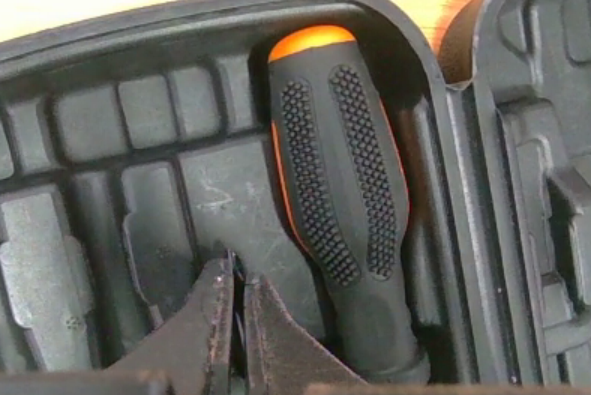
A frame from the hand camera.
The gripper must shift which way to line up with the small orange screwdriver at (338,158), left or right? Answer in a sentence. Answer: The side of the gripper that the small orange screwdriver at (338,158) is on is the right.
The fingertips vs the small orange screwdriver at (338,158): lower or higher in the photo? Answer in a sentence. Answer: In the photo, the fingertips appear lower than the small orange screwdriver at (338,158).
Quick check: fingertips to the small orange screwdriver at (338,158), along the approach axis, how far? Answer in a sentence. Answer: Along the tool axis, the small orange screwdriver at (338,158) sits beyond the tool tip by 13 mm.
